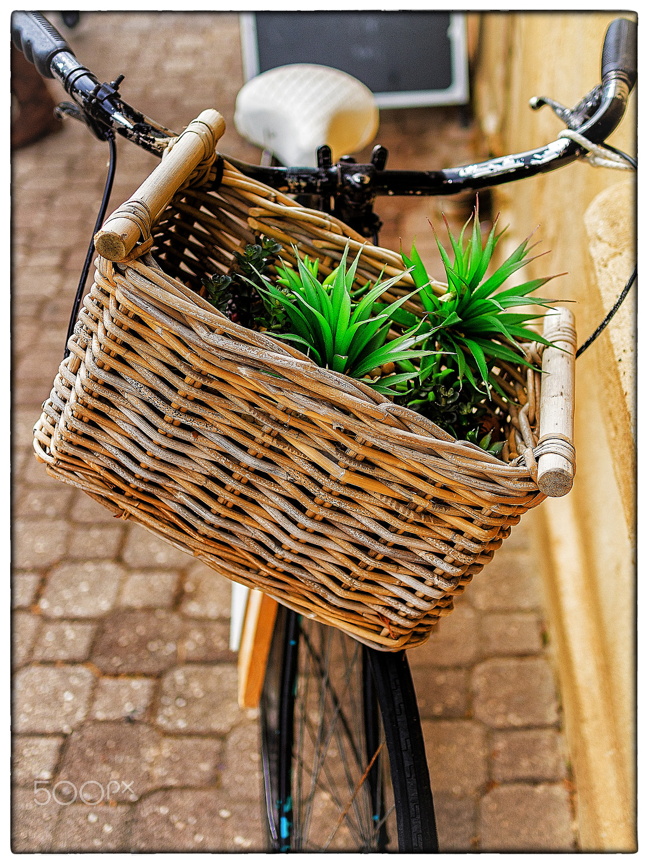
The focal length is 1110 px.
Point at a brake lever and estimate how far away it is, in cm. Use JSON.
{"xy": [574, 112], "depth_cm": 105.9}
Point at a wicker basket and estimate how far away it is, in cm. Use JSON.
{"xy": [281, 423], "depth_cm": 82.1}
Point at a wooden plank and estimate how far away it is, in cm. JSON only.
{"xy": [255, 647], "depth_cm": 130.0}
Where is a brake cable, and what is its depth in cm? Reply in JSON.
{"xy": [96, 227], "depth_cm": 92.7}
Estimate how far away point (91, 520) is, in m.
1.825
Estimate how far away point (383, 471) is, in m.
0.814
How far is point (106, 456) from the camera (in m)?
0.882
